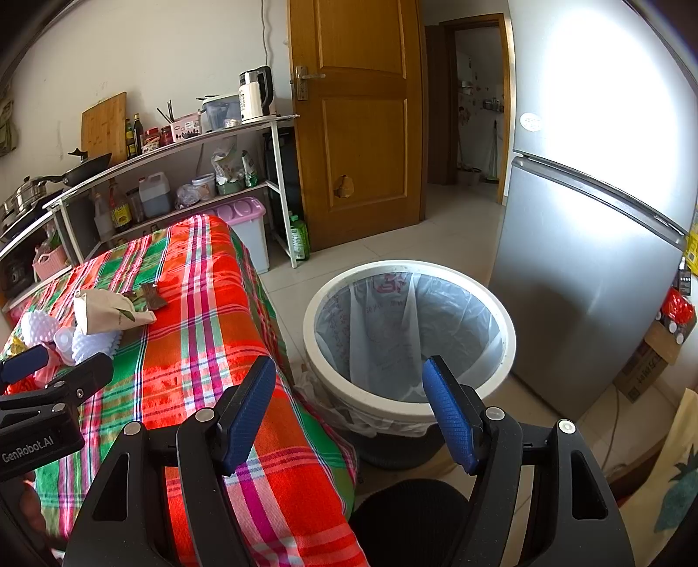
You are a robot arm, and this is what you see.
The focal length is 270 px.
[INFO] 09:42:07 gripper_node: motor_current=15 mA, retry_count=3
The bag-lined trash bin at (502,323) — depth? (Unit: cm)
27.3cm
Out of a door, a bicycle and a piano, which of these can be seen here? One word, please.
Door
What distance is the surface at (157,140) from the camera at? (Unit: cm)
88.1cm
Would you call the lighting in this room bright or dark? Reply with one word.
Bright
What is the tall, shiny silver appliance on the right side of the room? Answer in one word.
Refrigerator
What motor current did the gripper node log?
The logged motor current was 15 mA.
How far back from the lens is the surface at (467,430)? (Unit: cm)
6.7cm
